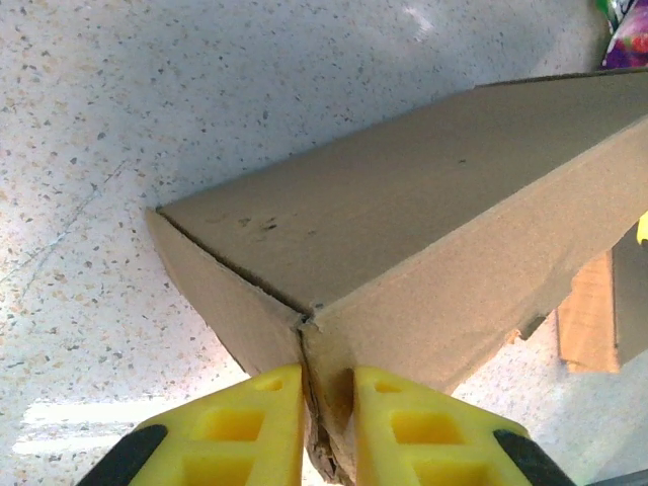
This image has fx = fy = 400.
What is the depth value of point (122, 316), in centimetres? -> around 21.4 cm
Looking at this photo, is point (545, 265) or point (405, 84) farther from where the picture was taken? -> point (405, 84)
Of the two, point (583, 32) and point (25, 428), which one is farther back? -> point (583, 32)
